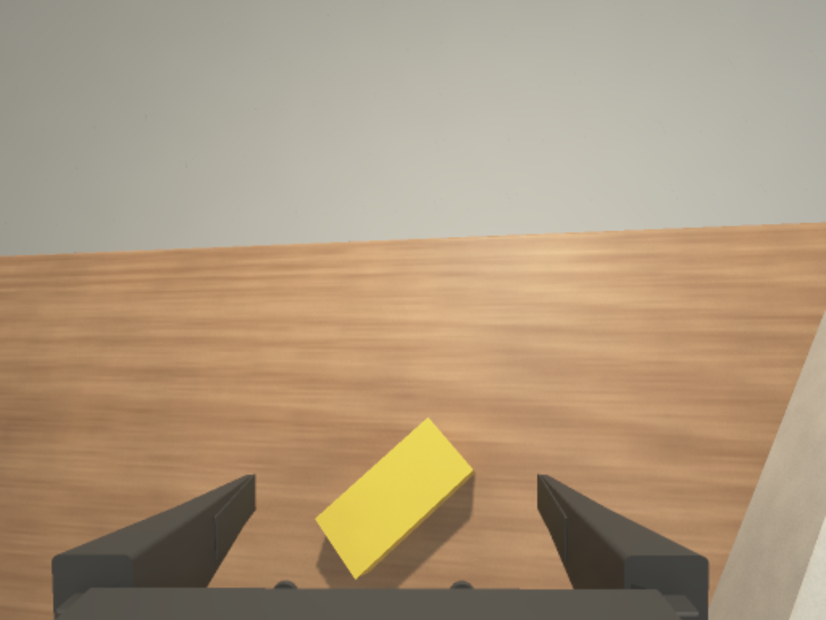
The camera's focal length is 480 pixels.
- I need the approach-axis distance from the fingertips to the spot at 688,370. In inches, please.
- Around 2in forward.
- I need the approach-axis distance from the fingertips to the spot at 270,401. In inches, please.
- Around 3in forward.
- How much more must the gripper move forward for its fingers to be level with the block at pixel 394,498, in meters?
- 0.04m more.
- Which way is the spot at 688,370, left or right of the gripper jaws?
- Right!
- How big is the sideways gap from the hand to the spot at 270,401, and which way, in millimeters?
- Close to 70mm to the left.
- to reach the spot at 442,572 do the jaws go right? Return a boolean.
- True
